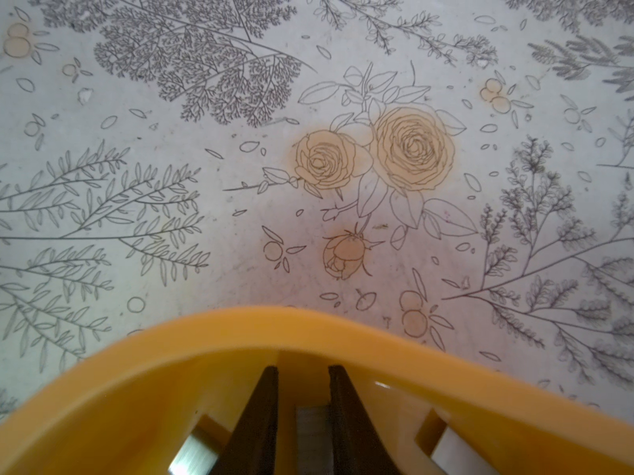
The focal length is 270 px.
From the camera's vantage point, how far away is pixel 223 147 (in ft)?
0.370

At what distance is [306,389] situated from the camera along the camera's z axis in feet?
0.328

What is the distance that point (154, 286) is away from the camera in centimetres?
10.1

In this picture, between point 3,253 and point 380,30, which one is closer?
point 3,253

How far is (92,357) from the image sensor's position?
3.75 inches

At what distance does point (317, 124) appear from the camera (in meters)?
0.120

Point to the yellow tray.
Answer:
(300,325)

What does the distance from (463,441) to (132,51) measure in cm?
20.1

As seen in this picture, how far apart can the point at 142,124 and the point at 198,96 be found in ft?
0.088

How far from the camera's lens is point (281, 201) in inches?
4.42

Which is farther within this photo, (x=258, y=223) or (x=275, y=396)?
(x=258, y=223)

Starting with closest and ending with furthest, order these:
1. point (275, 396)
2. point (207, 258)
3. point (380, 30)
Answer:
point (275, 396), point (207, 258), point (380, 30)

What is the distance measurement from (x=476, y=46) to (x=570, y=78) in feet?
0.165

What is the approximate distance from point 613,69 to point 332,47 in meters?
0.147

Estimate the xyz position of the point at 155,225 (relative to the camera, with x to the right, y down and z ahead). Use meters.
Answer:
(-0.066, -0.004, 0.105)

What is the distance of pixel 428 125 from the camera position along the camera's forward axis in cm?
12.6

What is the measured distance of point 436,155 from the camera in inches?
4.89

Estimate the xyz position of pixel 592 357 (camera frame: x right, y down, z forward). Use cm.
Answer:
(11.5, 4.7, 11.8)
